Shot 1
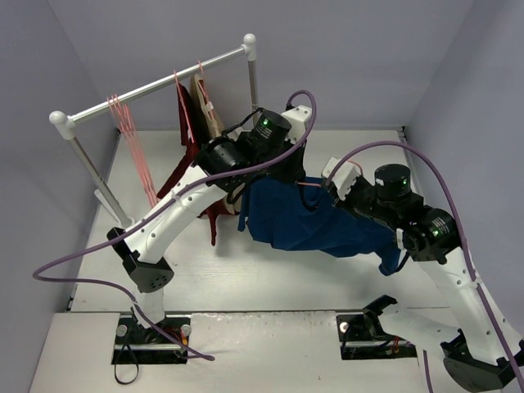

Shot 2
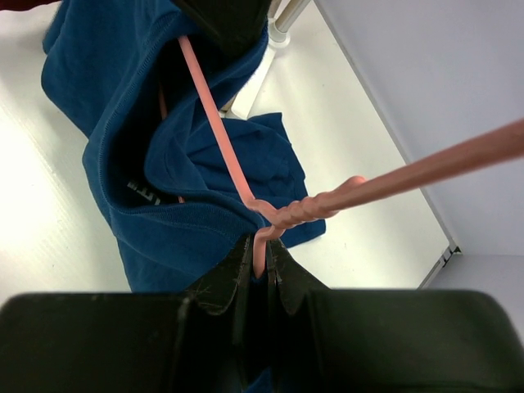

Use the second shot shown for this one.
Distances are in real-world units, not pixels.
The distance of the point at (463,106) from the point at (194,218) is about 585 mm.
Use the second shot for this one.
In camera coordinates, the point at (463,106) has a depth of 561 mm.
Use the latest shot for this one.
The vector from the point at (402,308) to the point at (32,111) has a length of 472 mm.
